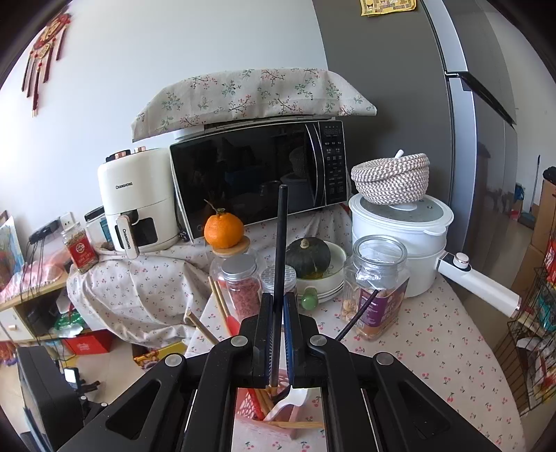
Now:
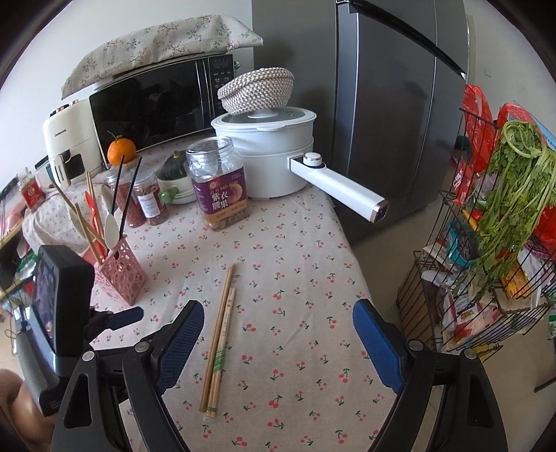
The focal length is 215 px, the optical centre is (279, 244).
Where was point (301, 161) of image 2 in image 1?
[450, 262]
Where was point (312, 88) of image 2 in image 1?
hidden
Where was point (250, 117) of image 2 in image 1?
[393, 208]
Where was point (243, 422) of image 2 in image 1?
out of view
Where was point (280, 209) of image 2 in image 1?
[422, 309]
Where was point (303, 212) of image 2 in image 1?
[442, 310]
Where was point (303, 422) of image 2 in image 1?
out of view
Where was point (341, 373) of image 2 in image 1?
out of view
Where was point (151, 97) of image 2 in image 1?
[255, 163]
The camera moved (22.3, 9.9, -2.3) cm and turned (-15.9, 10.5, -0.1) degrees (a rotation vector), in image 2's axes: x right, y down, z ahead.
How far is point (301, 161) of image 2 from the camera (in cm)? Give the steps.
In image 1: (450, 262)
Lens distortion: too large to triangulate
Depth by eye: about 38.5 cm
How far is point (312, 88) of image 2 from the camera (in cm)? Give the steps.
In image 1: hidden, so can't triangulate
Depth by eye: about 48.7 cm
